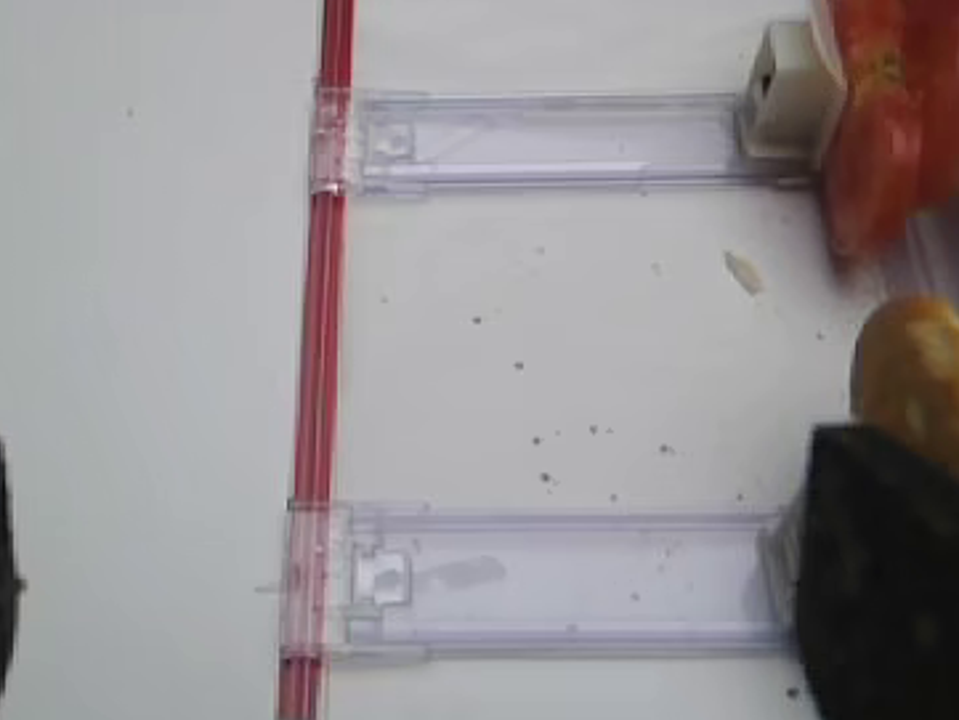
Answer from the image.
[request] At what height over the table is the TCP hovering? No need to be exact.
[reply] 21 centimeters
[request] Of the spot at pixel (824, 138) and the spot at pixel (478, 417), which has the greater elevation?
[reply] The spot at pixel (824, 138)
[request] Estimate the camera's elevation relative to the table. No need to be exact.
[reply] 33 centimeters
